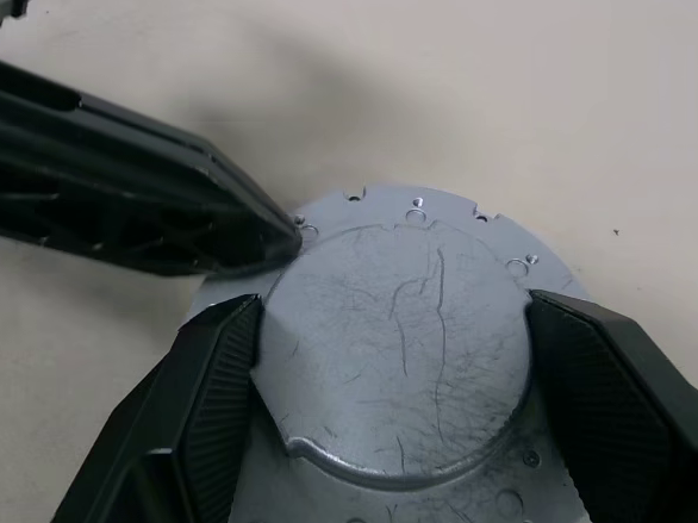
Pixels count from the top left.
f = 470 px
Is the spot at 122,120 more in the foreground than the spot at 425,224? True or false? True.
Is the lid at 396,350 more in the foreground than the spot at 392,188? True or false? True.
Guess how far the spot at 334,324 is from the lens. No need to be exact. Around 4 inches.
Could you estimate how far the spot at 169,193 is from the camera? No need to be exact. Around 3 inches.
Estimate the true distance between the spot at 169,193 and the lid at 396,350. No need to be exact. Around 2 inches.
Let me know the depth of the spot at 468,293. No need to be exact. Around 4 inches.
